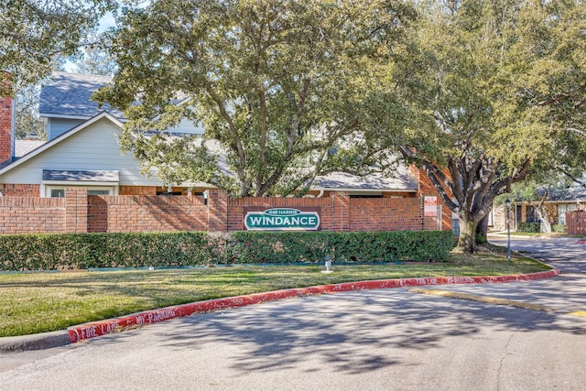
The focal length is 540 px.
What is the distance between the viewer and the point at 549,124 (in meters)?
18.4

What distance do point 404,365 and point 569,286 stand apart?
33.6 feet

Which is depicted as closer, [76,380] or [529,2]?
[76,380]

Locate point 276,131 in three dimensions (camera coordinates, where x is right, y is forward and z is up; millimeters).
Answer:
(-571, 19406, 2282)

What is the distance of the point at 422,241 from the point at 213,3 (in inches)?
400

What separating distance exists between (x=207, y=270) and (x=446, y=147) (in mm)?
9182

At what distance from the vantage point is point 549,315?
30.2 ft

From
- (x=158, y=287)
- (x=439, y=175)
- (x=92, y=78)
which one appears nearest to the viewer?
(x=158, y=287)

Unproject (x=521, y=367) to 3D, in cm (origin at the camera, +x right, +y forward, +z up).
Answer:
(247, 590, -186)

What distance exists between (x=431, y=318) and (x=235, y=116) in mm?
12654

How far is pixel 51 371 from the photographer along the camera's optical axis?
229 inches

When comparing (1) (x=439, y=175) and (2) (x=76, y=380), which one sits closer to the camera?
(2) (x=76, y=380)

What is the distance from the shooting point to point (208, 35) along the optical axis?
52.0 ft

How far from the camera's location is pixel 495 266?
18109mm

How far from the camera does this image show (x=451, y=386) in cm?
521

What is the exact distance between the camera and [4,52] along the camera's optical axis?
13.5 m

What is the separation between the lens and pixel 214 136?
1964 cm

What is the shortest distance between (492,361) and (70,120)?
74.1ft

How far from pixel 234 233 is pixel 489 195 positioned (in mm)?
12178

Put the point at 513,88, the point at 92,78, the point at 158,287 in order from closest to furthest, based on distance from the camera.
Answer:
the point at 158,287
the point at 513,88
the point at 92,78

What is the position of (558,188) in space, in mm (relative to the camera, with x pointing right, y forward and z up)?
(22300, 45688, 614)

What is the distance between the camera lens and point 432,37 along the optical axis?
18859 millimetres
